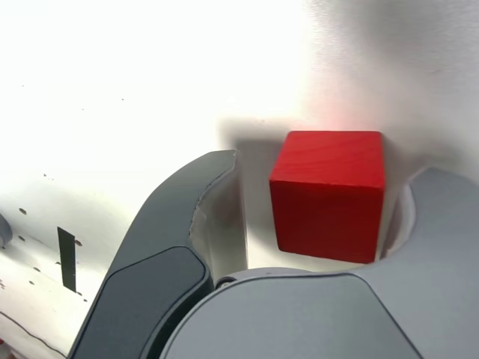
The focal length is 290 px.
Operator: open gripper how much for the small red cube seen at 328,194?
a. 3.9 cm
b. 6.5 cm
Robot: a
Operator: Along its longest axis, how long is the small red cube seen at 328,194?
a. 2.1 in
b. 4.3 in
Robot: a
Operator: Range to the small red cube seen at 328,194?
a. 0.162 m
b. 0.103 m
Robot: b
